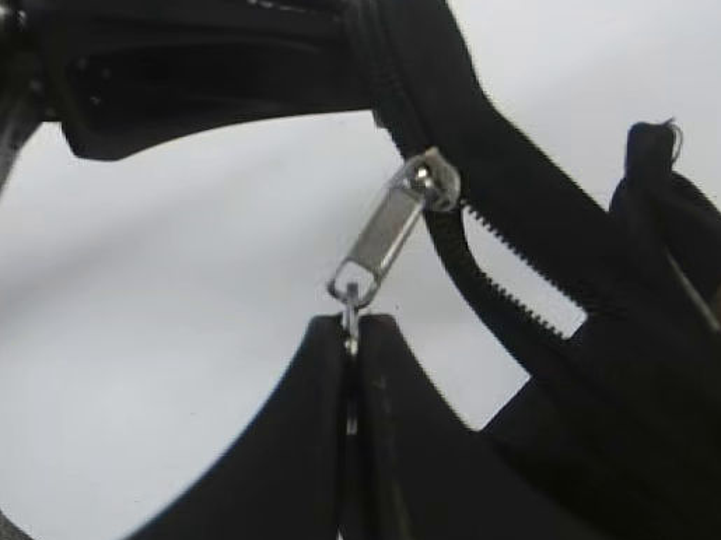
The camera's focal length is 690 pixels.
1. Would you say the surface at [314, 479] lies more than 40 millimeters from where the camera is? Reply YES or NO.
YES
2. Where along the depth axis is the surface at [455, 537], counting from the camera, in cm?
Approximately 6.3 centimeters.
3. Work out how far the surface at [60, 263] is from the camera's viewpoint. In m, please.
0.425 meters, roughly.
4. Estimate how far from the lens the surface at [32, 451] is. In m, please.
Looks like 0.372 meters.
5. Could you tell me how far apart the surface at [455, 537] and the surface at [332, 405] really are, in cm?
~3.0 centimeters
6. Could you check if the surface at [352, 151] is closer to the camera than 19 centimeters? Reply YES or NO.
NO
